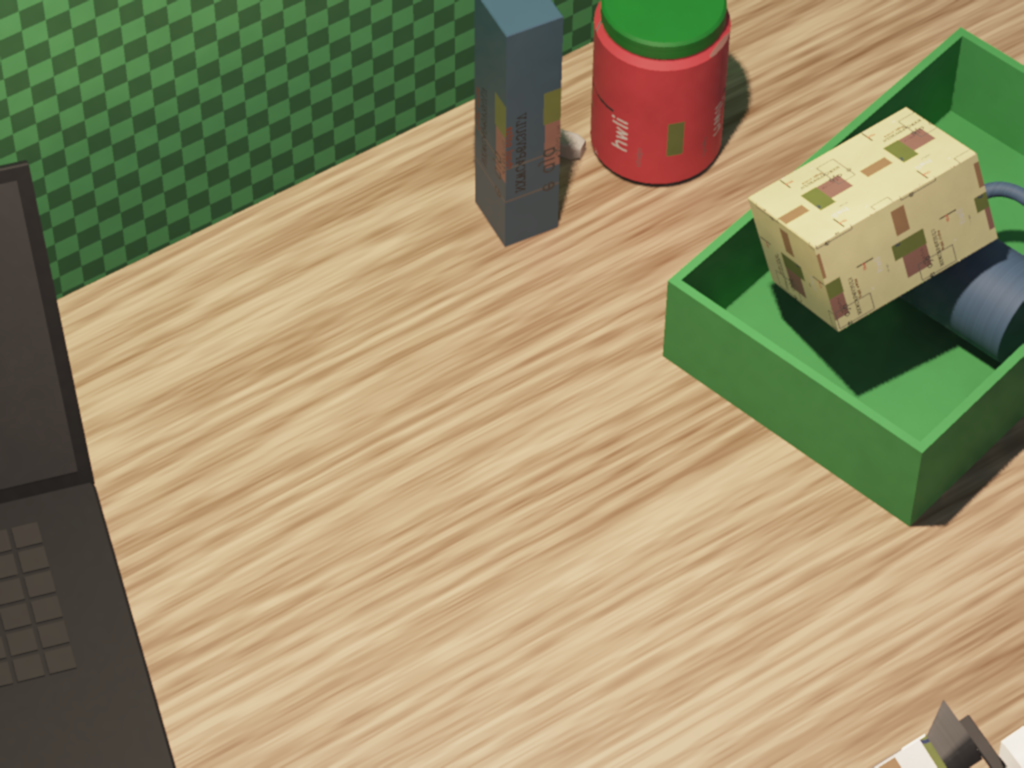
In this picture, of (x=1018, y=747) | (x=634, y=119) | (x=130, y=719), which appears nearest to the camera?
(x=1018, y=747)

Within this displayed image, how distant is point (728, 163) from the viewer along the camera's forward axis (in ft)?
7.292

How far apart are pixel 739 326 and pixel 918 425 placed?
138 millimetres

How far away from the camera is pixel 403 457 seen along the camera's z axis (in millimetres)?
2066

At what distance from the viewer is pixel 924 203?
201.9 cm

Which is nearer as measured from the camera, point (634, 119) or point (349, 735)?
point (349, 735)

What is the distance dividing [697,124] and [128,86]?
38.0 cm

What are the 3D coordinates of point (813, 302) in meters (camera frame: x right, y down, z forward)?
(0.186, -0.050, 2.044)

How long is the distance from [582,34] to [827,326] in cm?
42.7

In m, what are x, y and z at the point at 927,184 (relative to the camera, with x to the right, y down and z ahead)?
(0.253, -0.121, 2.013)

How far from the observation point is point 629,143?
2.179m

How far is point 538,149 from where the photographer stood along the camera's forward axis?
2116 millimetres

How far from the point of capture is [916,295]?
2104mm

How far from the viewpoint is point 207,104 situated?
2266 millimetres

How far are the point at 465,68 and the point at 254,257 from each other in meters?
0.311

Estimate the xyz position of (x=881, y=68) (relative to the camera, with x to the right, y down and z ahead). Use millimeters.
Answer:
(255, -217, 2279)

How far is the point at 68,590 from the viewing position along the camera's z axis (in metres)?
1.987

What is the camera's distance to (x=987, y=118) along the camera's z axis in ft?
7.309

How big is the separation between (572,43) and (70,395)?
607 millimetres

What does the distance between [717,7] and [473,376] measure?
0.935 ft

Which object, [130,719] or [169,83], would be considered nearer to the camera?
[130,719]

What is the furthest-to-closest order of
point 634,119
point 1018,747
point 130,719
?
point 634,119 → point 130,719 → point 1018,747
